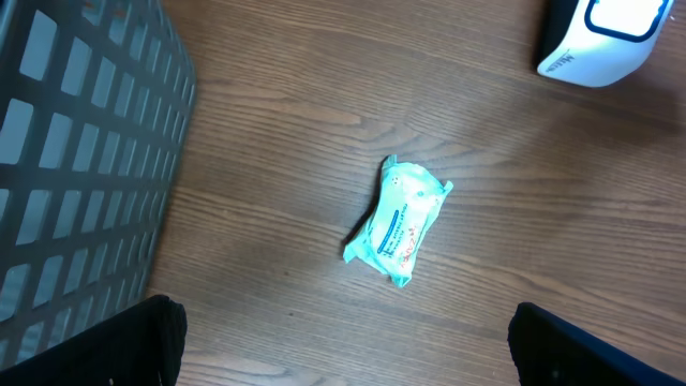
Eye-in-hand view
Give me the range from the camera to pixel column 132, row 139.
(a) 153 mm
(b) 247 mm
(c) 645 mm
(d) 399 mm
(b)
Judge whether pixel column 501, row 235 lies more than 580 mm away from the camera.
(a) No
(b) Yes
(a)
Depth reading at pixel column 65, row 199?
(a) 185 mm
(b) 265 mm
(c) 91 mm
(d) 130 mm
(a)
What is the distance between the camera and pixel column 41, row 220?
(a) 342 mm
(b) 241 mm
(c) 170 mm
(c)
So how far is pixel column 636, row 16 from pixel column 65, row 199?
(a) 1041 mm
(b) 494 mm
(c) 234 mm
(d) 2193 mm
(b)
